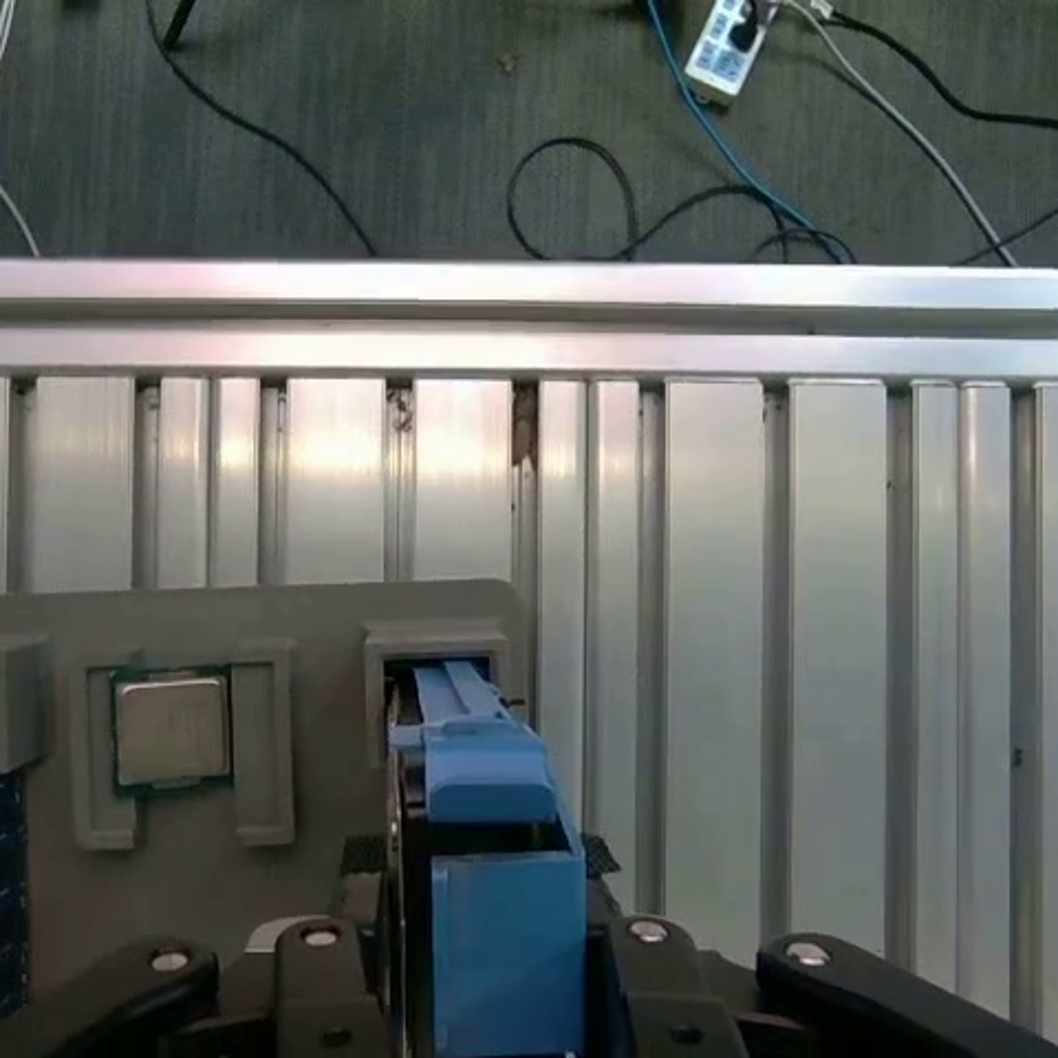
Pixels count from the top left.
Prompt: Would it be a mistake to describe the power strip as being to the left of the small square silver chip @ [170, 717] in this photo?
Response: Yes

Prompt: When handing tools across in bottom-to-top image order, which of the small square silver chip @ [170, 717] or the power strip passes over last?
Response: The power strip

Prompt: In a depth map where nearer surfaces are rendered brighter, which of the power strip or the small square silver chip @ [170, 717] would appear brighter?
Response: The small square silver chip

Prompt: If a tracker's offset is estimated x minus true x (rightward positive), and it put the estimate on the small square silver chip @ [170, 717] when the truth was the power strip, is the offset negative or positive?
Response: Negative

Prompt: To drag a selection box from the center of the small square silver chip @ [170, 717] to the center of the power strip in top-origin pixel coordinates, would the y displacement be positive or negative?
Response: Negative

